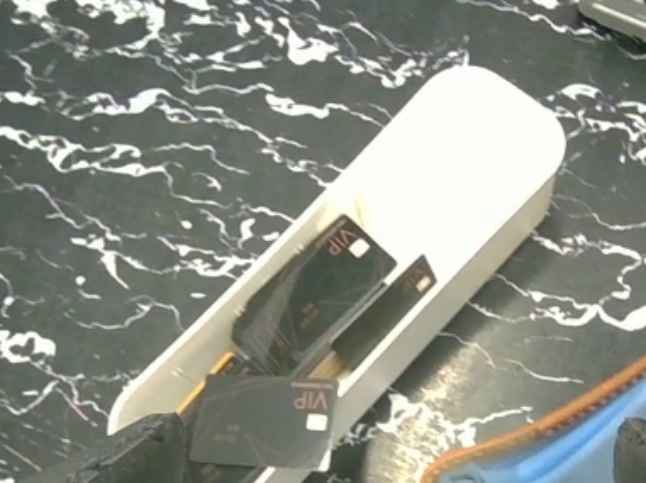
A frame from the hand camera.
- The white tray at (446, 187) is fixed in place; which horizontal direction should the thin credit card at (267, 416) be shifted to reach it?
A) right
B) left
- A) right
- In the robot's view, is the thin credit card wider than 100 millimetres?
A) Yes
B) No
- B) No
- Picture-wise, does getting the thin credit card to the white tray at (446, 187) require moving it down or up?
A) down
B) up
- B) up
